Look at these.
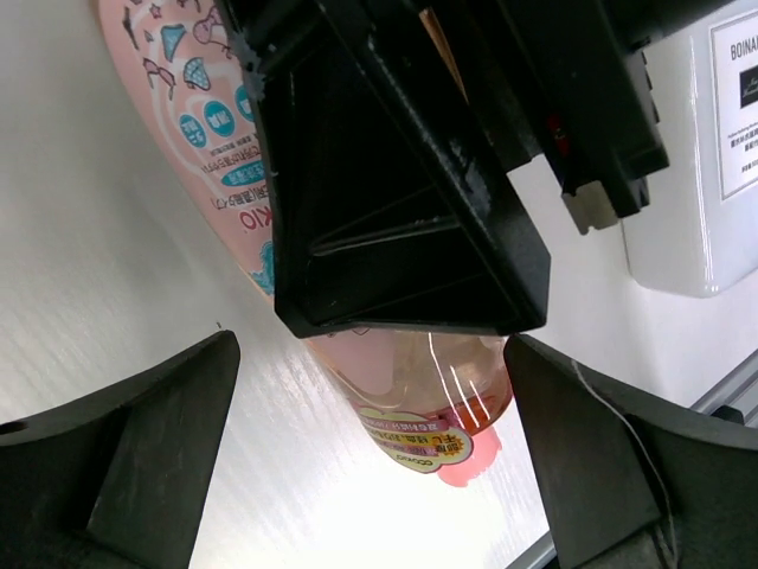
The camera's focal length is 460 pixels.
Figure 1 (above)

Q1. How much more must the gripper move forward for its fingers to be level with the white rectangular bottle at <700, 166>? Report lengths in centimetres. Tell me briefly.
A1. Looks like 9.0 centimetres.

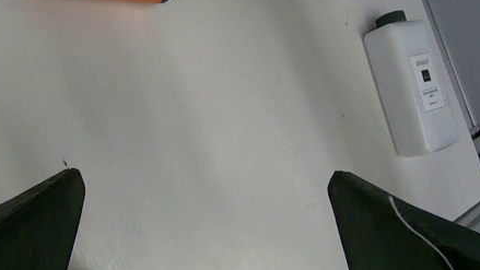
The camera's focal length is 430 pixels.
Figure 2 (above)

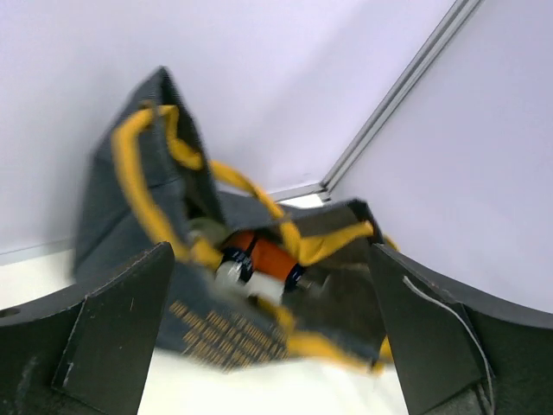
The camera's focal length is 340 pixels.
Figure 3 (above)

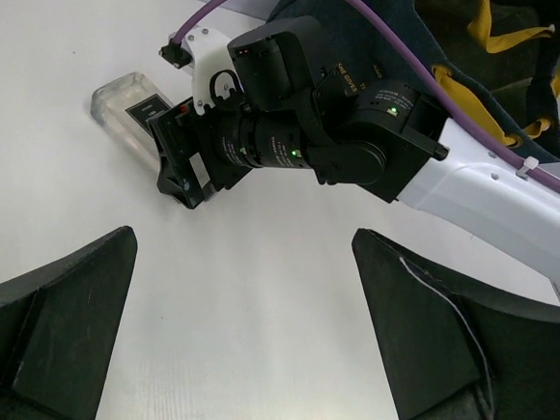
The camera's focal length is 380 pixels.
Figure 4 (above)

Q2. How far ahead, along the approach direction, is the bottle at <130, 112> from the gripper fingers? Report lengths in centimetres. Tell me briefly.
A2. 26.5 centimetres.

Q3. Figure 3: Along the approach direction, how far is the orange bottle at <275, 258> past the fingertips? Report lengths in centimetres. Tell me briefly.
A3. 21.2 centimetres ahead.

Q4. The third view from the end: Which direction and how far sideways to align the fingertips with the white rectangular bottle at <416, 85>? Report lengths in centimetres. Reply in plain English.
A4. For the white rectangular bottle at <416, 85>: 23.9 centimetres to the right.

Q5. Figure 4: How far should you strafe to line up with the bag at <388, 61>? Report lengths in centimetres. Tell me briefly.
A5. Best guess: 18.4 centimetres to the right.

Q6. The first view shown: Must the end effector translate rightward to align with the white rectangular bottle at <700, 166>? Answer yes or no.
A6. yes

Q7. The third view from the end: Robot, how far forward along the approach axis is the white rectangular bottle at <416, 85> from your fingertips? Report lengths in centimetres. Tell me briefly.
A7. 28.7 centimetres from the fingertips.

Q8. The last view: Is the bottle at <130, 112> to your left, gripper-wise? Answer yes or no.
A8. yes

